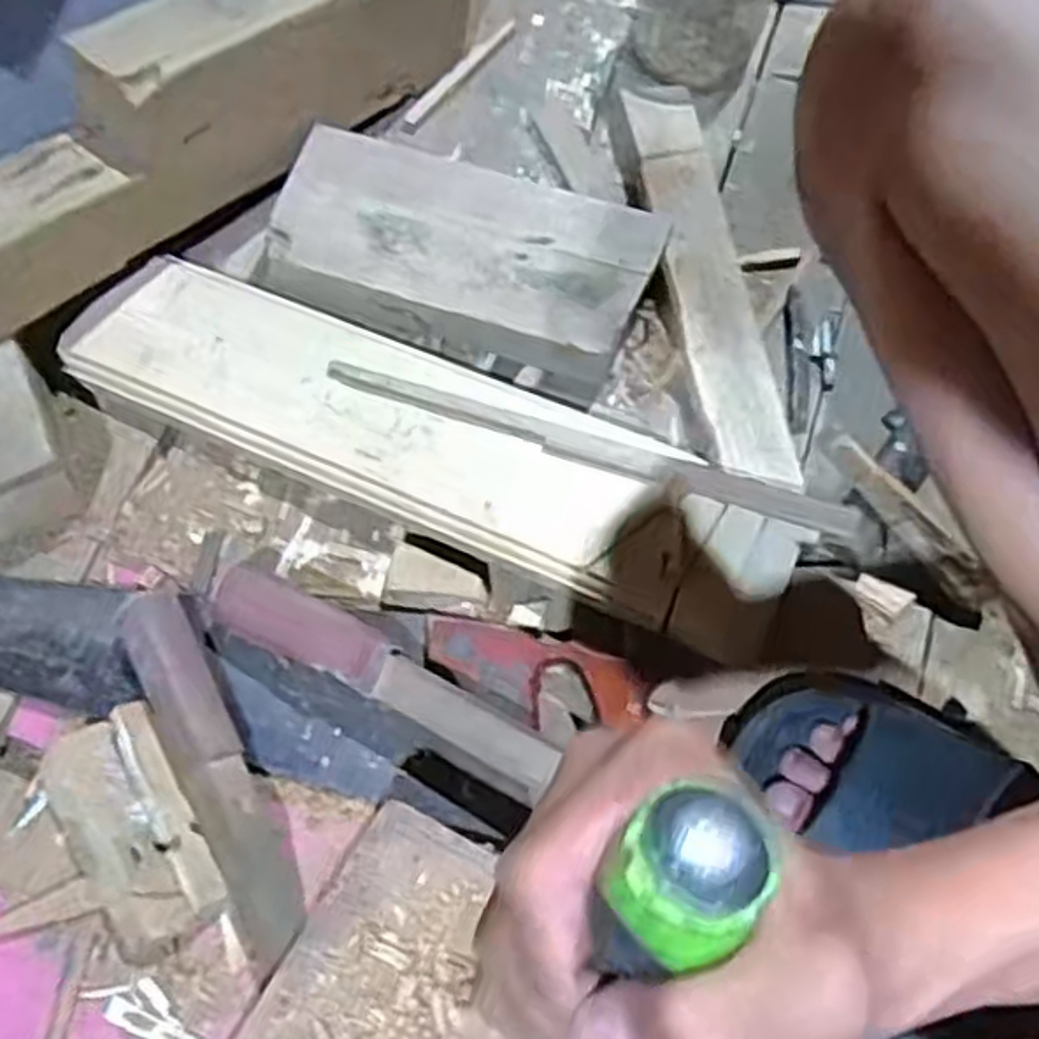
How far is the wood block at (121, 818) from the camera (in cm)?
54.4
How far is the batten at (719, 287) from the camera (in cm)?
69.3
